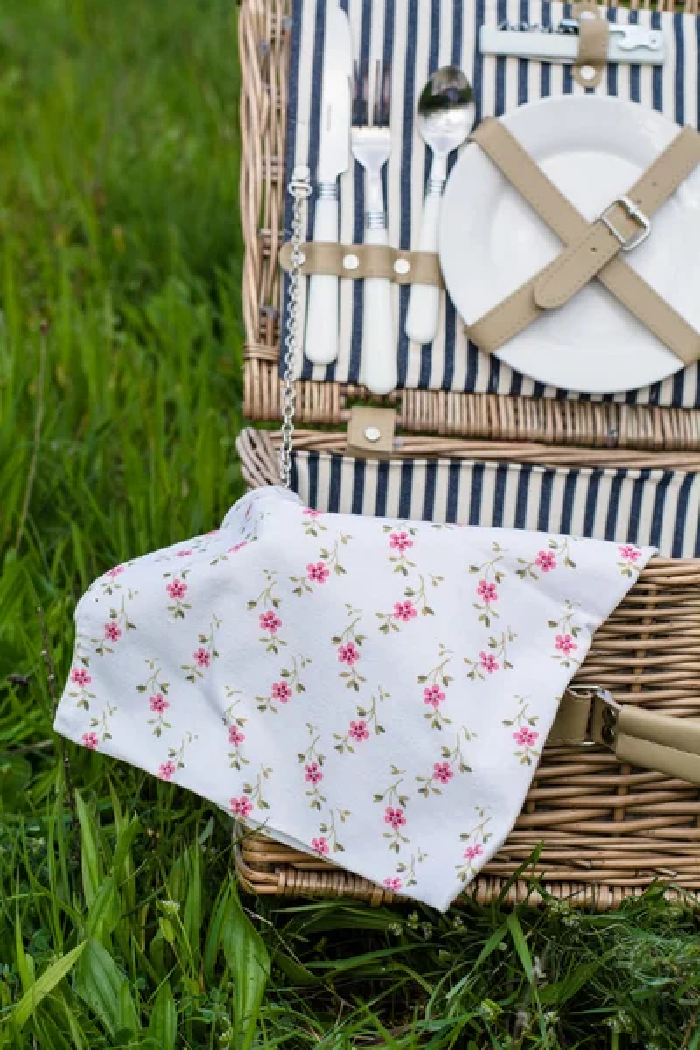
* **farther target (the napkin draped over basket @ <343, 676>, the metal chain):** the metal chain
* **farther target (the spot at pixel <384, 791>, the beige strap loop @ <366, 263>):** the beige strap loop @ <366, 263>
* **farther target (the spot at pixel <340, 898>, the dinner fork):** the dinner fork
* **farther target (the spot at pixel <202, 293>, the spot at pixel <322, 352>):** the spot at pixel <202, 293>
